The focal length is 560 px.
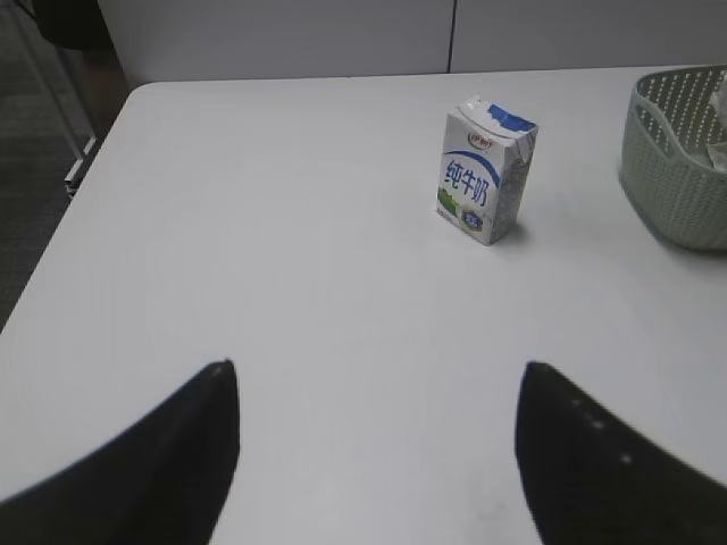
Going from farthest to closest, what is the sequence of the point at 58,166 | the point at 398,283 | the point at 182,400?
the point at 58,166 → the point at 398,283 → the point at 182,400

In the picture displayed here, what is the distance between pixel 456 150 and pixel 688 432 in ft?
0.881

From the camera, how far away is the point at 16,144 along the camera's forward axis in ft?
5.963

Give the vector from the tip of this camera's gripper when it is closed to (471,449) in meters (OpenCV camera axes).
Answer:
(0.069, 0.098, 0.252)

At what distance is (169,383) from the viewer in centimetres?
41.0

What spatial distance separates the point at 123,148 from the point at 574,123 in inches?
19.90

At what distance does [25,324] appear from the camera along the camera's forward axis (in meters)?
0.451

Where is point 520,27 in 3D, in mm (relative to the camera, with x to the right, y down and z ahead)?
(193, -278, 692)

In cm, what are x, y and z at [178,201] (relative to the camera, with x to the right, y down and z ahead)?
(-18.3, -5.2, 55.4)

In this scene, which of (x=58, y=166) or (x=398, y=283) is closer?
(x=398, y=283)

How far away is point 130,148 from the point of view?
0.618m

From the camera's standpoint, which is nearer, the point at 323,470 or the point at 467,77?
the point at 323,470

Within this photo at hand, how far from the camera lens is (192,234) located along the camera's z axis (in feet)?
1.711

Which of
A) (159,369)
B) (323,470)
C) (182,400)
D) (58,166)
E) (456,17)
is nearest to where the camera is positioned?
(182,400)

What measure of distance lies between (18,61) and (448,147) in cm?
233.1

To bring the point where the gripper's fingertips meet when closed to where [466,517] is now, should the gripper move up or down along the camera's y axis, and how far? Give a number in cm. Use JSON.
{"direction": "down", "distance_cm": 12.8}

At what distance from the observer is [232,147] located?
2.030 ft

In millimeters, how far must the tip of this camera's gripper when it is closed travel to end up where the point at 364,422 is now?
279

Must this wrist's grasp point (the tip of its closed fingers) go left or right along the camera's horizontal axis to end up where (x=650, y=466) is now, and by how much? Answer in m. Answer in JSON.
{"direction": "right", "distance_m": 0.038}

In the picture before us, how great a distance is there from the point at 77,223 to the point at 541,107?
519 mm

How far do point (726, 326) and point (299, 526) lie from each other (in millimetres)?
353

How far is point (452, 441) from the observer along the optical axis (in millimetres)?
376

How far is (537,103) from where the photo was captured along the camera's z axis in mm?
670

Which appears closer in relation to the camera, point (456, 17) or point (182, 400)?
point (182, 400)

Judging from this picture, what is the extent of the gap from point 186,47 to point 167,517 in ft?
2.301

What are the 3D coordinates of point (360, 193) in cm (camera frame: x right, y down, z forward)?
(-0.3, -6.1, 56.0)

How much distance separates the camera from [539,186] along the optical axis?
1.845 feet
